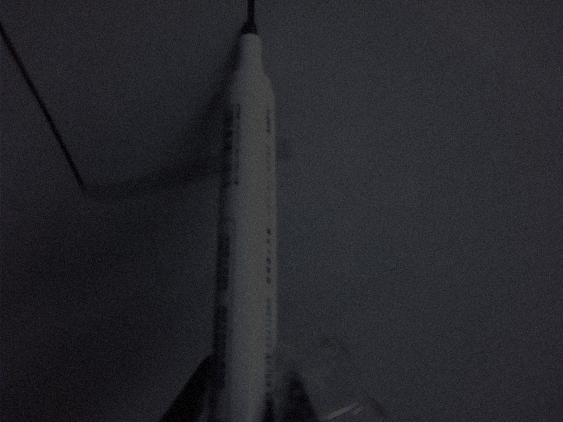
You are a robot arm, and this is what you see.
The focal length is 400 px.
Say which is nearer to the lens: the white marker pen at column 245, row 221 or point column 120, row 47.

The white marker pen at column 245, row 221.

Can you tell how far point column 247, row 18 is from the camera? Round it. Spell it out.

Five inches.

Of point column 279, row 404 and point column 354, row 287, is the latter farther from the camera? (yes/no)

Yes.

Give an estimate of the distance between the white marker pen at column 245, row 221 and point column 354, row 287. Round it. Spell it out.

Four inches.

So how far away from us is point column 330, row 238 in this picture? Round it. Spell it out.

Seven inches.

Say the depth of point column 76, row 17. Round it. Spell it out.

Five inches.

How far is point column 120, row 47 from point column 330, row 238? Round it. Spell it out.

Four inches.

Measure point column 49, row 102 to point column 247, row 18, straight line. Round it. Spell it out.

Three inches.

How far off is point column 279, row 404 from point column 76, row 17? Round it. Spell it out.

Five inches.

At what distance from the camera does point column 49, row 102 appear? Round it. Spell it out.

Six inches.

